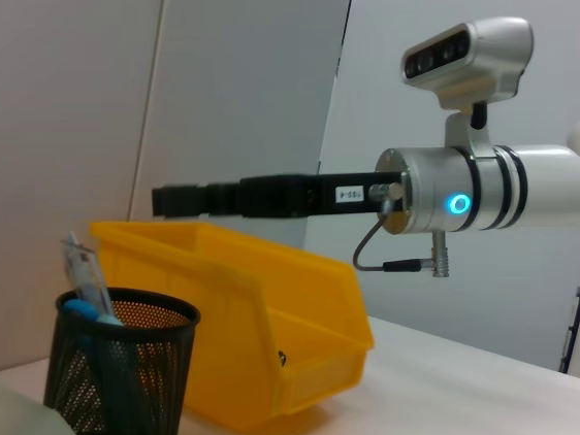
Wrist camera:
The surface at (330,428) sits 504 millimeters from the camera.
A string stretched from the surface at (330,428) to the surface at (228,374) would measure 104 millimeters.
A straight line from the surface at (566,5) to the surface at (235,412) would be 717 millimeters long.
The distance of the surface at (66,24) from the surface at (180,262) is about 204 millimeters.
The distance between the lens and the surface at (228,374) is 459 millimeters.
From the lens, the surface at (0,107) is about 452 millimeters away.
